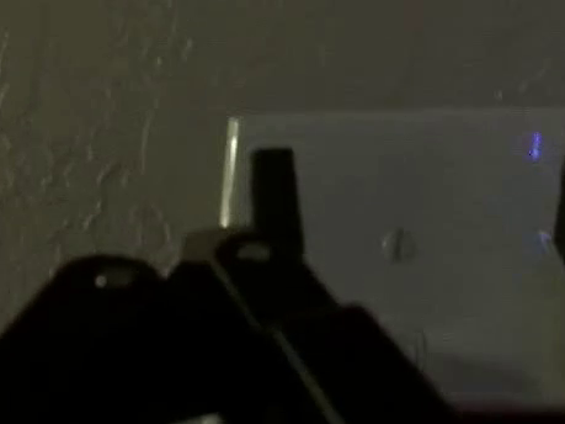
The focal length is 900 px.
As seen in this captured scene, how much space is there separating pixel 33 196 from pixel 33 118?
0.021 metres

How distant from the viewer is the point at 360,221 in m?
0.202

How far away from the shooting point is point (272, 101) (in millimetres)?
217

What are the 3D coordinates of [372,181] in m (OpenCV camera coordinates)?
(0.020, -0.007, 0.205)

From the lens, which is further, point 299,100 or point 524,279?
point 299,100

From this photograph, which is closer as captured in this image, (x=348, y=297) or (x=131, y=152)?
(x=348, y=297)

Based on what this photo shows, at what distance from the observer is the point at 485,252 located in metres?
0.194

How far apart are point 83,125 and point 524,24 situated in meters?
0.111

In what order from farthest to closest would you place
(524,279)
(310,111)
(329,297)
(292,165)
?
1. (310,111)
2. (524,279)
3. (292,165)
4. (329,297)

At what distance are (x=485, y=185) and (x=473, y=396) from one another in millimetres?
45

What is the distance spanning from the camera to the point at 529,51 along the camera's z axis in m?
0.208

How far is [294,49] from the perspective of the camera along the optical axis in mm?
221

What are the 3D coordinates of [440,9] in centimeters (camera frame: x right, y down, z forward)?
(3.8, -4.9, 21.6)

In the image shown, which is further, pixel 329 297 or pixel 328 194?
pixel 328 194

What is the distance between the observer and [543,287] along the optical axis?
0.622ft

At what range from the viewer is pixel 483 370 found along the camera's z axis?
0.187 metres

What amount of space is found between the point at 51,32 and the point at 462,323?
0.130 meters

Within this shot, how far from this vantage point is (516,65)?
0.207 metres

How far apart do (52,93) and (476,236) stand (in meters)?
0.113

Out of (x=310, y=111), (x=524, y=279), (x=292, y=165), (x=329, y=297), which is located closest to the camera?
(x=329, y=297)

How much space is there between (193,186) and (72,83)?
1.82 inches

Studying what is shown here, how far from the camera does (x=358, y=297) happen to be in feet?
0.645

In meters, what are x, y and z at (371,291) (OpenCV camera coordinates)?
(0.019, 0.017, 0.196)
